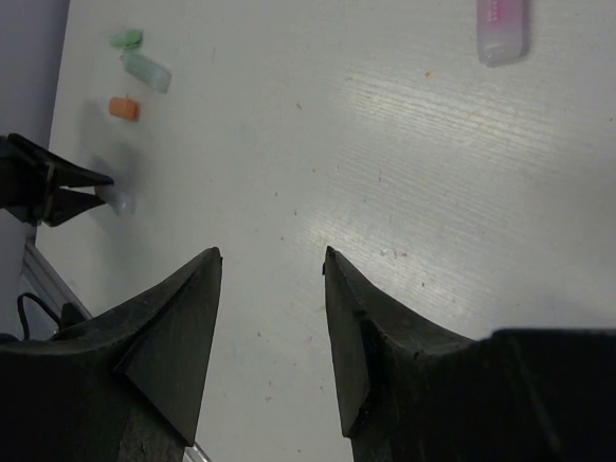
Is the gripper's left side, from the camera's view, the side facing the orange cap @ (123, 108)?

Yes.

A crop window starts centred on the image; to bring it closer to the orange cap @ (123, 108), should it slide left or right?

Left.

